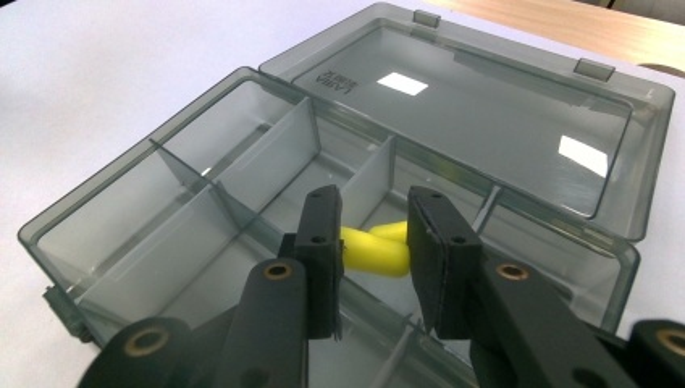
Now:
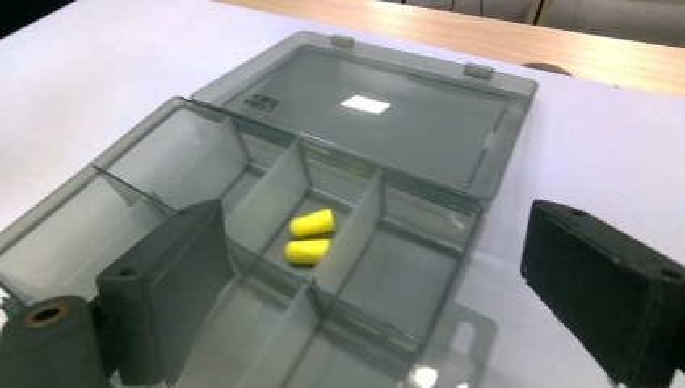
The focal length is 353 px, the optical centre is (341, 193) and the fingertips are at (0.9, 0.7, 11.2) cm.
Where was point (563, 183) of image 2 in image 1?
out of view
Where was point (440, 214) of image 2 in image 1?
[556, 245]
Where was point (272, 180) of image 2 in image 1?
[362, 178]
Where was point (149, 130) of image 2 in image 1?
[211, 102]
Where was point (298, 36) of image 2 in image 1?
[375, 8]
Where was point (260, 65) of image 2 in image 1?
[334, 38]
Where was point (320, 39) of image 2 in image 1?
[400, 14]
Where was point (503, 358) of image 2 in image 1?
out of view
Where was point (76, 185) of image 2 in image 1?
[132, 158]
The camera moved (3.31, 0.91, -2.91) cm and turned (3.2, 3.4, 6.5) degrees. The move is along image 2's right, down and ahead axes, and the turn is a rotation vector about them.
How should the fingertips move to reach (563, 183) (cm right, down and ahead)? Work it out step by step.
Match in image 1: out of view, so can't triangulate
Depth by eye ≈ 20.2 cm
Right of the camera = (x - centre x) · depth / focal length = (563 - 341) · 20.2 / 353 = 12.7 cm
Down from the camera = (y - centre y) · depth / focal length = (183 - 193) · 20.2 / 353 = -0.6 cm
Offset = (right, down, depth) - fingertips = (12.7, -0.6, 20.2) - (0.9, 0.7, 11.2) = (11.8, -1.3, 9.0) cm
Would the fingertips close on that exact spot? no
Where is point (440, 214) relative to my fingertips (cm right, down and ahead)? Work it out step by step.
Match in image 1: (556, 245)
Lens distortion: small
With the camera's turn undone = (556, 245) rotated by (-3.2, -3.4, -6.5) degrees = (535, 240)
Shift in x = 535 - 440 = 95 px
Pixels from centre = 535 - 341 = 194 px
Depth = (focal length · move right - pixels from centre · move ahead) / shift = (353 · 3.31 - 194 · (-2.91)) / 95 = (1168.43 - (-564.54)) / 95 = 1732.97 / 95 = 18.2 cm
Right of the camera = (x - centre x) · depth / focal length = (440 - 341) · 18.2 / 353 = 5.1 cm
Down from the camera = (y - centre y) · depth / focal length = (214 - 193) · 18.2 / 353 = 1.1 cm
Offset = (right, down, depth) - fingertips = (5.1, 1.1, 18.2) - (0.9, 0.7, 11.2) = (4.2, 0.4, 7.0) cm
Would the fingertips close on that exact spot? no
